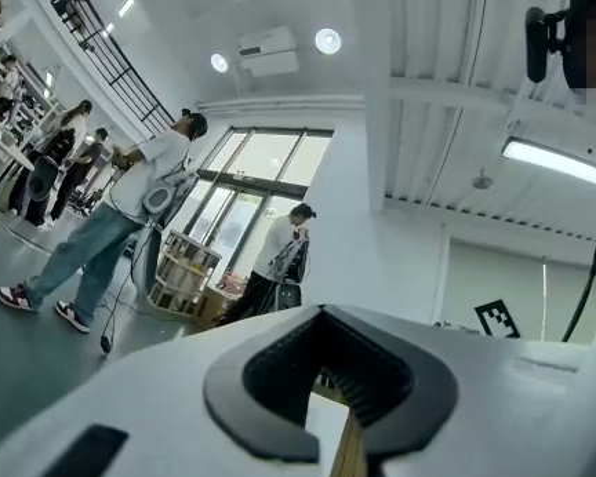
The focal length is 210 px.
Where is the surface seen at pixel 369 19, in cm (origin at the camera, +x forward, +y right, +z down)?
(81.0, 41.6, -135.6)

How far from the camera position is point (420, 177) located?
225.0 cm

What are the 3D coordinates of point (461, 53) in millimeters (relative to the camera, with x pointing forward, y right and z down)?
(836, 1157, -1297)

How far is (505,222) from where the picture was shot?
2.23 meters

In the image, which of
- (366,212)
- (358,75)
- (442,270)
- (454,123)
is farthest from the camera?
(358,75)

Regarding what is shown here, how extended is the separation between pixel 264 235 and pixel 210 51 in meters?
5.37

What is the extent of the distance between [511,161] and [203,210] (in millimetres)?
5446

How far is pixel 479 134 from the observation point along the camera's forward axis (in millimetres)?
1336

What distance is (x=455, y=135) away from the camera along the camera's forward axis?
58.28 inches

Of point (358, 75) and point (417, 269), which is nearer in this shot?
point (417, 269)

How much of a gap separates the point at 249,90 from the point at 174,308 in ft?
18.95

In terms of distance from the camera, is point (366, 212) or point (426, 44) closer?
point (426, 44)

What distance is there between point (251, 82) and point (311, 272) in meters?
5.36

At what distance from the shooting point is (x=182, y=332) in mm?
1924

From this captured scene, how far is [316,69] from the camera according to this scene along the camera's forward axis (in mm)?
3816

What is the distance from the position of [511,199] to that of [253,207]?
4.35 metres

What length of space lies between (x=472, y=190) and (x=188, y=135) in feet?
10.13

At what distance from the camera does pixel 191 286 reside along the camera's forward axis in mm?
2484

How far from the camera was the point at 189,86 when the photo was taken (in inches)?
196.83

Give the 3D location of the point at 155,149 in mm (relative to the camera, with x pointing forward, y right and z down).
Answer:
(1039, -861, -494)

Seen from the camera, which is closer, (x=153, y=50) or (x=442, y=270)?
(x=442, y=270)

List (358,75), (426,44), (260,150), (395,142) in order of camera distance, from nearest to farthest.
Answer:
(426,44) → (395,142) → (358,75) → (260,150)

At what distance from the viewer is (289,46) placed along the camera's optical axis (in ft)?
10.73
